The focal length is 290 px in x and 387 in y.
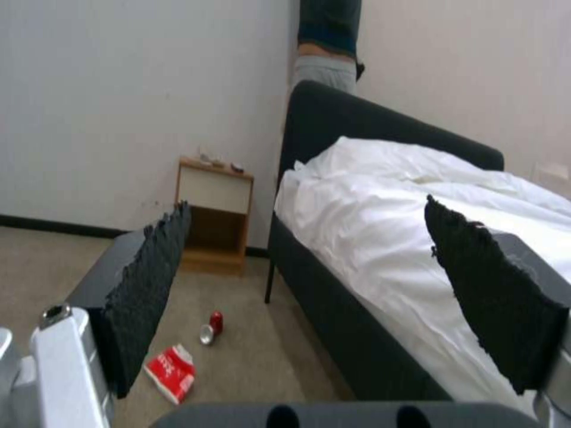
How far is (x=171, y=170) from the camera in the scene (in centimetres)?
168.8

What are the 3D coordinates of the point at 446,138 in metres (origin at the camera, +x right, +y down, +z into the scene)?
(0.925, -0.331, 1.662)

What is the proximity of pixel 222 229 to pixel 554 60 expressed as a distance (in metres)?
3.06

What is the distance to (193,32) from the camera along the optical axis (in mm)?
1609

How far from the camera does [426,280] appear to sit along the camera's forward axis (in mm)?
502

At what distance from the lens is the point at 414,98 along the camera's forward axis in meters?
2.12

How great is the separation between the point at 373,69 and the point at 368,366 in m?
1.70

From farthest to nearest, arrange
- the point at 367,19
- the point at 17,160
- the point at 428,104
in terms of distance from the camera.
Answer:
the point at 428,104 > the point at 367,19 > the point at 17,160

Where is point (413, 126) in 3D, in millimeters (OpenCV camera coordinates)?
(683, -357, 1552)

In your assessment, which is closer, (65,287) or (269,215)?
(65,287)

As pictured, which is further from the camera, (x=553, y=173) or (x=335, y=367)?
(x=553, y=173)

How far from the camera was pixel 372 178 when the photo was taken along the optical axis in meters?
0.95

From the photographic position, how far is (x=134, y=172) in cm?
162.2

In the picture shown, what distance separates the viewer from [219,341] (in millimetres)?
1086

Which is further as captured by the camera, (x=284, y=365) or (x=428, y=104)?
(x=428, y=104)

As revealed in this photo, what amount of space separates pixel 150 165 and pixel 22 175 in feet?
1.94

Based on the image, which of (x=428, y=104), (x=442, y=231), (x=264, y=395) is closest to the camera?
(x=442, y=231)

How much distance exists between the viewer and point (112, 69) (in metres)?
1.51

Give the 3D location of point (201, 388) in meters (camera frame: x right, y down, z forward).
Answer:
(-0.259, 0.396, 0.870)

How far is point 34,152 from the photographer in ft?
4.75

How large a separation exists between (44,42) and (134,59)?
386 millimetres

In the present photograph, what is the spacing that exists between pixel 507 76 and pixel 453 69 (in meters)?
0.60

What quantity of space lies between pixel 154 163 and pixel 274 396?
48.05 inches
